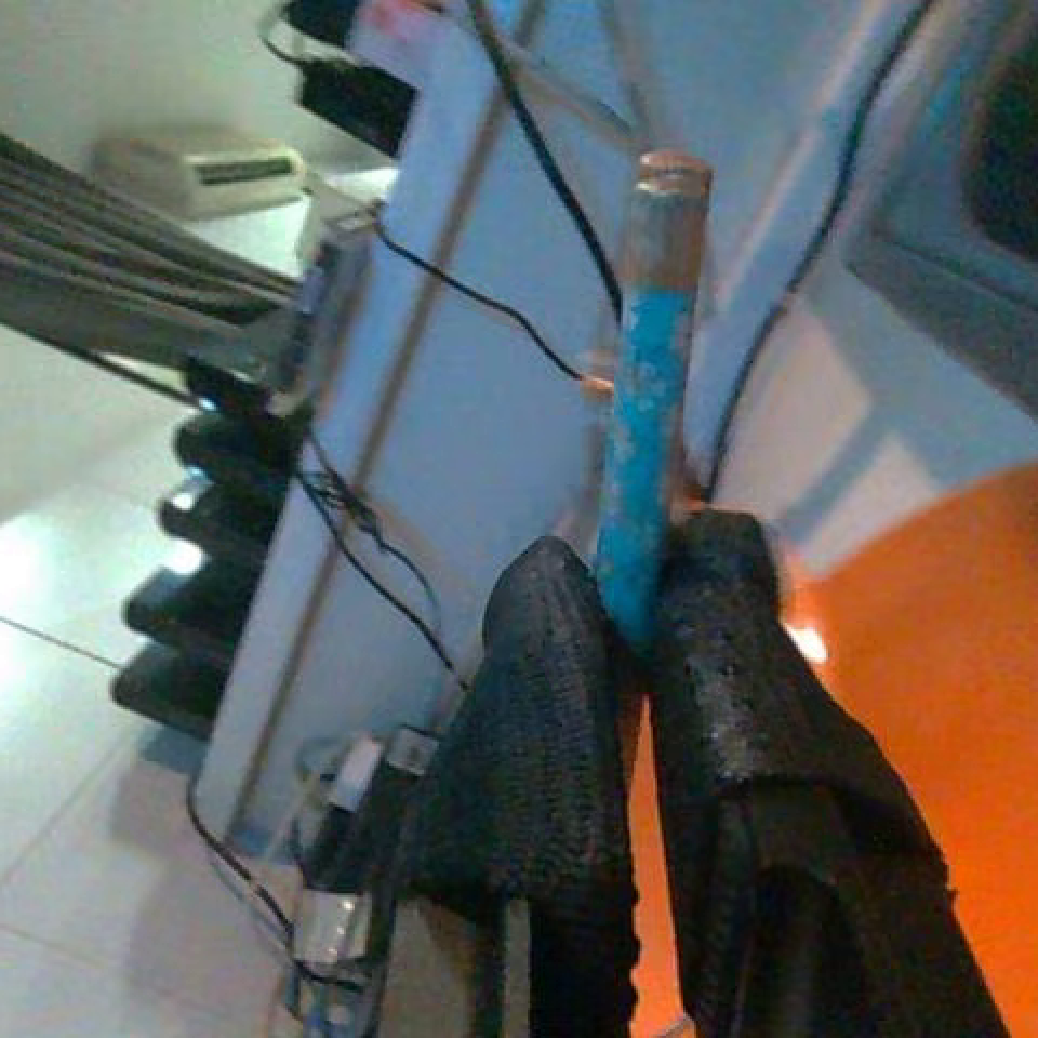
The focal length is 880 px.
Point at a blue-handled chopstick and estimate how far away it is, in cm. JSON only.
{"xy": [634, 431], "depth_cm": 8.7}
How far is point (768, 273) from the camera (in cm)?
48.6
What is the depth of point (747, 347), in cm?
49.9
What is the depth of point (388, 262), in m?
0.489
